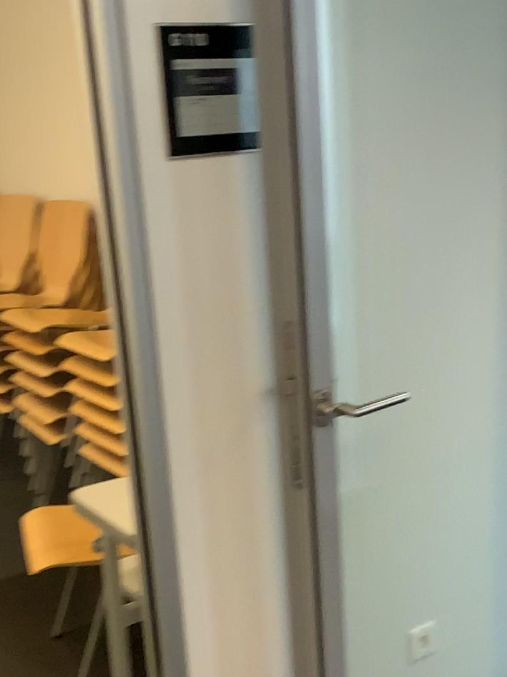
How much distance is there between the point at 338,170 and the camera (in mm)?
1992

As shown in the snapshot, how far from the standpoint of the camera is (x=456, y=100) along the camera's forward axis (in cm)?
217

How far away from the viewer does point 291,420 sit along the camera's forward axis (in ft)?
5.98

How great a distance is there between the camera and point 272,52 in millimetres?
1681

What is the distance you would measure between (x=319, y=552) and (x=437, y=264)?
2.27 ft

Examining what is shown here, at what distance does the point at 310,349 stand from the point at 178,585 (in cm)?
53

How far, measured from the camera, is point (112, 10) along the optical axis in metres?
1.69

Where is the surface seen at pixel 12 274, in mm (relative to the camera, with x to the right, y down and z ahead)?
(-1055, -277, 4500)

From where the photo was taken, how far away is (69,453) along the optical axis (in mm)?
3527

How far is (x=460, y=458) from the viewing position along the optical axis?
2361mm

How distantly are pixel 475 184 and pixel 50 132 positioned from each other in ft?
8.87

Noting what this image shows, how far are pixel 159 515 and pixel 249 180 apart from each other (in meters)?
0.63

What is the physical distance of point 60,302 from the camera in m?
4.05

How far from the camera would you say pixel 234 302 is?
1892 mm

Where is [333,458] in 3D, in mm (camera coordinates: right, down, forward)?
(169, 252, 2098)

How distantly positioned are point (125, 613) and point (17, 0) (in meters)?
3.15

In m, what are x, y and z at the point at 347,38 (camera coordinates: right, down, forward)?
(0.18, -0.57, 1.96)
